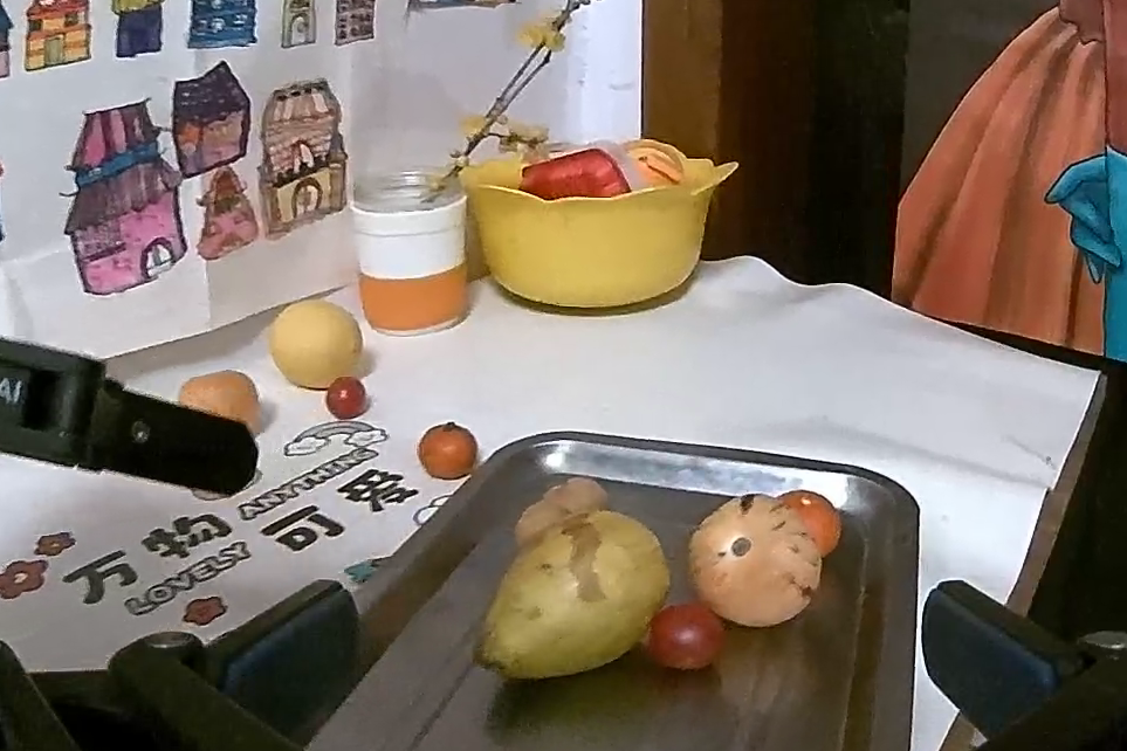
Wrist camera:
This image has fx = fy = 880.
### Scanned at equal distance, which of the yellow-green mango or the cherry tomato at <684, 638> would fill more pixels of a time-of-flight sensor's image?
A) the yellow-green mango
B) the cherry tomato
A

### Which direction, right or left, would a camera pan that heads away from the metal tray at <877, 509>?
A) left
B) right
A

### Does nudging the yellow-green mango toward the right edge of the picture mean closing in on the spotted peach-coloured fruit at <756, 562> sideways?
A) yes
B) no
A

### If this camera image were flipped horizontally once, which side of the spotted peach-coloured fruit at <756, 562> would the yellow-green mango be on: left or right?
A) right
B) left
A

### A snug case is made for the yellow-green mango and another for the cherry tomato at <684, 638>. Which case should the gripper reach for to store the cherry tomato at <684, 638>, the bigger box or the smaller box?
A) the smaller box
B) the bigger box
A

